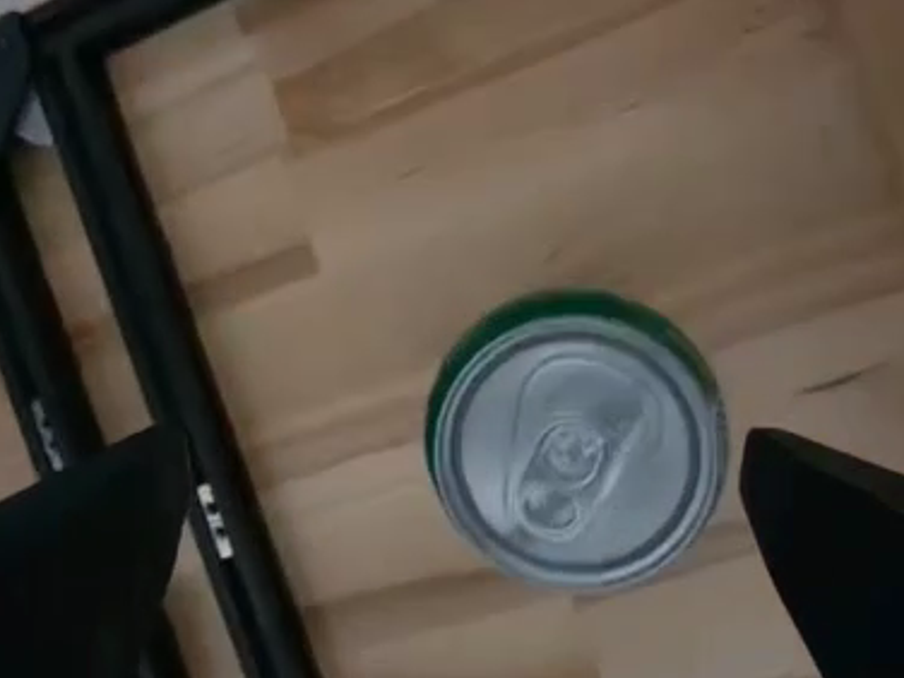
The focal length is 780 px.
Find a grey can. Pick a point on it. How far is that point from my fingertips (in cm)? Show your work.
Where the fingertips would meet: pixel (485, 470), depth ~ 11.0 cm
Grey can: pixel (578, 443), depth ~ 15.3 cm
Ahead = object depth - fingertip depth = 15.3 - 11.0 = 4.3 cm
Right of the fingertips ~ 2.2 cm
Down from the fingertips ~ 0.2 cm
Distance = sqrt(ahead**2 + right**2 + down**2) = sqrt(4.3**2 + 2.2**2 + 0.2**2) = 4.8 cm
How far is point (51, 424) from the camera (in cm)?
29.8
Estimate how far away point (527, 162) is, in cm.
27.2
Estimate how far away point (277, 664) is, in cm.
28.8
